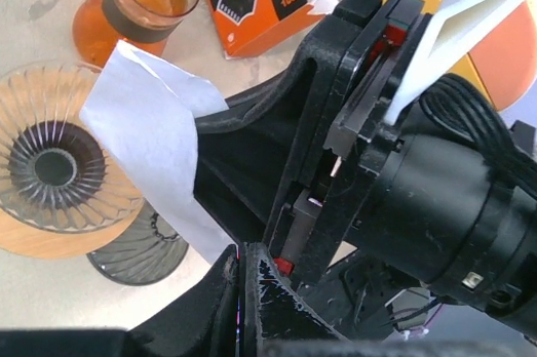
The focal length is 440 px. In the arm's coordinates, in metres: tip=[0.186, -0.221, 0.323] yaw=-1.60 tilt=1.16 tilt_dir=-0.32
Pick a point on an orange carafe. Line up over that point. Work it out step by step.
Orange carafe: pixel (132, 11)
Where the gripper would land: (72, 271)
Gap right in the picture ≈ 0.003 m
Gap up in the picture ≈ 0.201 m
Picture right, in the arm's axes = (cos(yaw), sin(yaw)) = (cos(-1.60), sin(-1.60)) = (-0.029, -1.000)
Picture up, in the arm's axes = (-sin(yaw), cos(yaw)) = (1.000, -0.029)
Move = gap right * picture right + gap up * picture up = 0.003 * (-0.029, -1.000) + 0.201 * (1.000, -0.029) = (0.201, -0.009) m
Target = tip + move = (0.186, -0.221) + (0.201, -0.009) = (0.387, -0.230) m
Length of the move = sqrt(0.201^2 + (-0.009)^2) = 0.201 m
Lined up before the move (within 0.02 m)? 0.201 >= 0.02, so no
